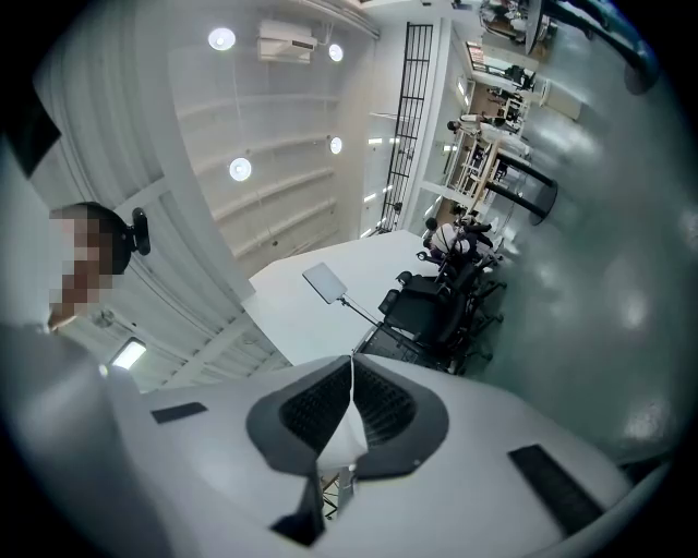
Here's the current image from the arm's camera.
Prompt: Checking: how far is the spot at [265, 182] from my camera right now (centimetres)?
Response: 437 centimeters

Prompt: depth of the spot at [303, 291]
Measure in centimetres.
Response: 243 centimeters

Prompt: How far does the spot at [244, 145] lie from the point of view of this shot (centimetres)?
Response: 322 centimeters

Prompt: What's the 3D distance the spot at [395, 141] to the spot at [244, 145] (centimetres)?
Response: 460 centimeters

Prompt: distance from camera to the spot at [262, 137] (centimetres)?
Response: 343 centimeters

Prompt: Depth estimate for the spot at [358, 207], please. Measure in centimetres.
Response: 680 centimeters

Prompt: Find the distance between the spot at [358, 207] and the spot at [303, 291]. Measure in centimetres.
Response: 547 centimeters

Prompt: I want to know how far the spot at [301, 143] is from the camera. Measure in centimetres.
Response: 445 centimeters

